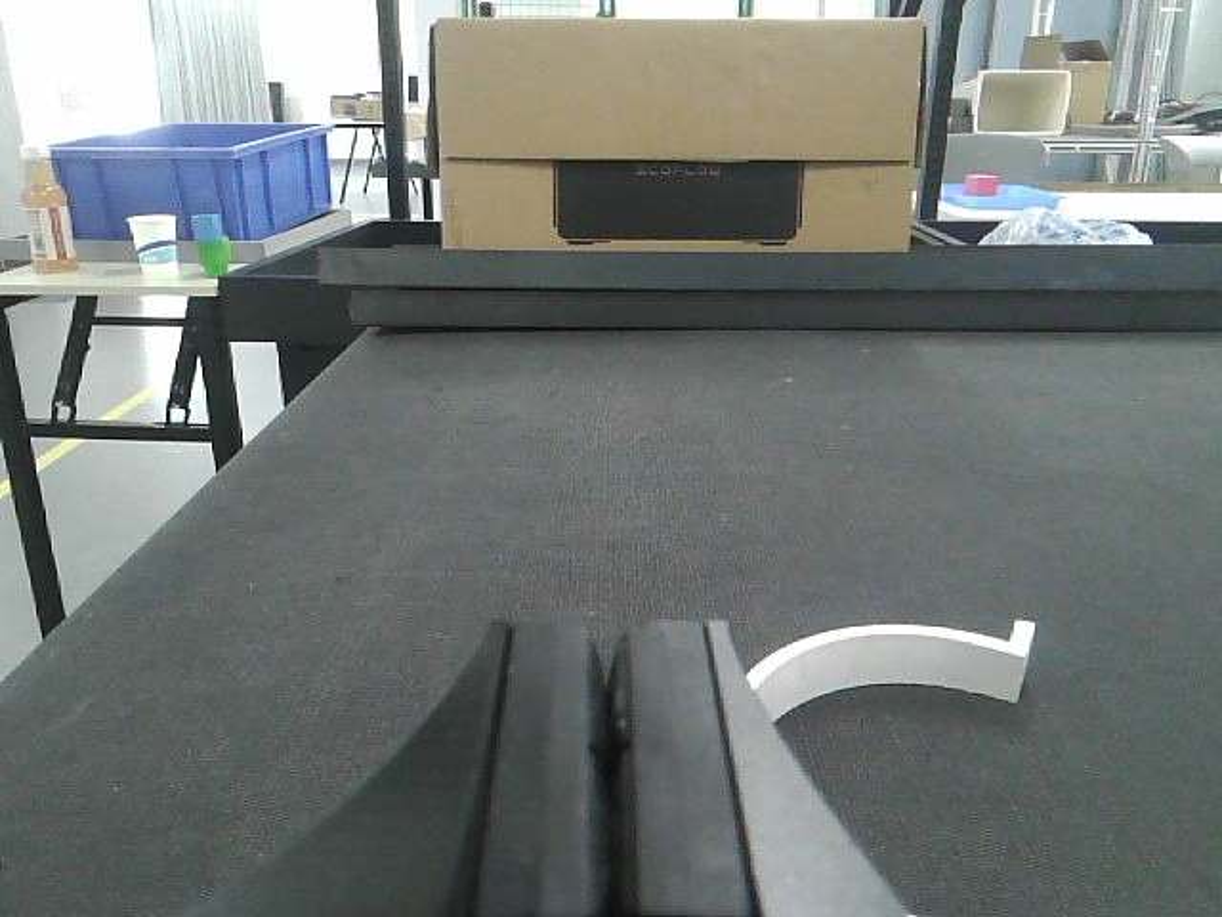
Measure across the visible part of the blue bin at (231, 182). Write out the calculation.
Real size ~ 44.8 cm
Endpoints: (62, 182), (329, 182)
Apparent size = 329 - 62 = 267 px
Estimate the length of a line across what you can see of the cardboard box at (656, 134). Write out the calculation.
Real size ~ 45.4 cm
Endpoints: (436, 134), (915, 134)
Apparent size = 915 - 436 = 479 px
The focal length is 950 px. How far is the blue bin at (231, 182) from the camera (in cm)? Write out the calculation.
Depth = focal length * real size / apparent size = 950 * 44.8 / 267 = 159.4 cm
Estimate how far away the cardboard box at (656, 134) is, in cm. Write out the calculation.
Depth = focal length * real size / apparent size = 950 * 45.4 / 479 = 90.0 cm
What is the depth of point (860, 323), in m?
0.93
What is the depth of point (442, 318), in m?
0.93
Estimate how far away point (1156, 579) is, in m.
0.47
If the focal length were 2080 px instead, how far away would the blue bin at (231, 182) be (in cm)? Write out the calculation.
Depth = focal length * real size / apparent size = 2080 * 44.8 / 267 = 349.0 cm
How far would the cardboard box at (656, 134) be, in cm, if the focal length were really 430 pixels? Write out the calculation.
Depth = focal length * real size / apparent size = 430 * 45.4 / 479 = 40.8 cm
